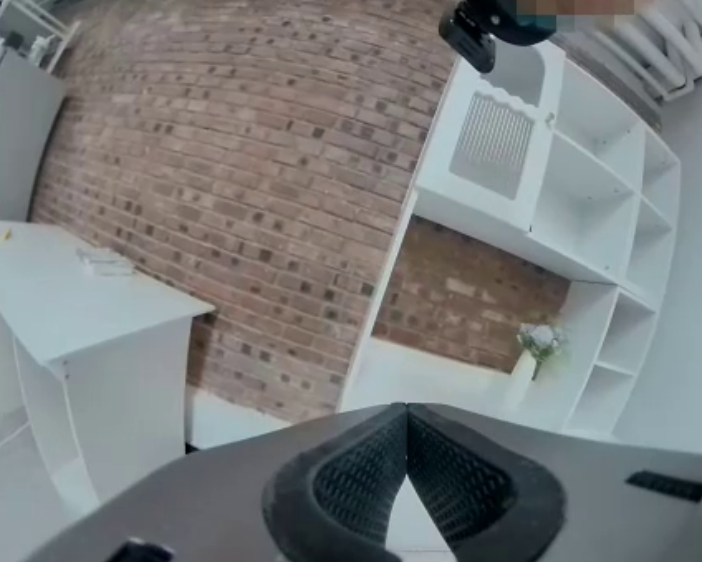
Comparing how far the brick wall seen at (x=237, y=188) and point (x=485, y=218) are from the camera, the farther is the brick wall seen at (x=237, y=188).
Of the two, point (x=366, y=274) and point (x=414, y=198), the one nearest the camera is point (x=414, y=198).
Of point (x=620, y=259) and point (x=608, y=163), the one nearer the lens is point (x=620, y=259).
The range from the camera to point (x=596, y=246) is 59 centimeters.
The distance between the lens and point (x=237, y=290) is 89 centimeters.
